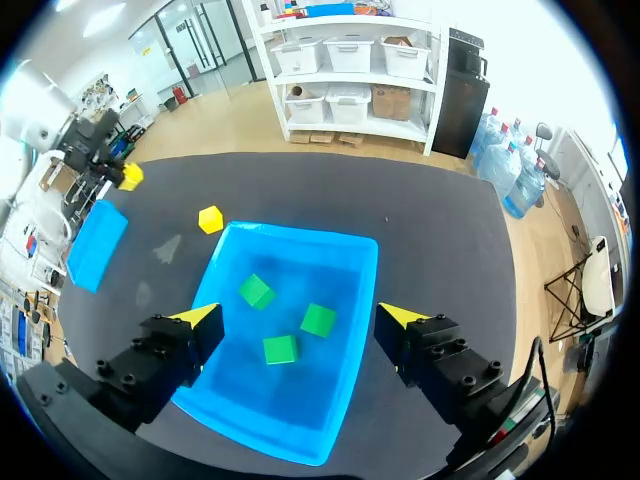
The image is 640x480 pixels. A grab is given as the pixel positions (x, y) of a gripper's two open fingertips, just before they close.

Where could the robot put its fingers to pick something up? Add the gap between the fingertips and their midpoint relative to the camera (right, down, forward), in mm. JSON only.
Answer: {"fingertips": [[195, 233], [235, 218]], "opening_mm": 79, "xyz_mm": [-155, -12, 327]}

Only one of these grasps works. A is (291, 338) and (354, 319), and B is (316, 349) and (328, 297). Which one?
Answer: B

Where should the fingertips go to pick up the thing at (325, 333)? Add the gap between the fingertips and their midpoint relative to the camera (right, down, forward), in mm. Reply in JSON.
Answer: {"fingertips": [[315, 340], [326, 304]], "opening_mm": 45, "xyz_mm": [15, 102, 228]}

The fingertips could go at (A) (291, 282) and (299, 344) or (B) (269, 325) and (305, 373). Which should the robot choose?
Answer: B

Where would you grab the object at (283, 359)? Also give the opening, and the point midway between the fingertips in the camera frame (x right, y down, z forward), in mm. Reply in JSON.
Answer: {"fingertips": [[268, 377], [306, 320]], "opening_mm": 84, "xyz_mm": [-24, 134, 215]}

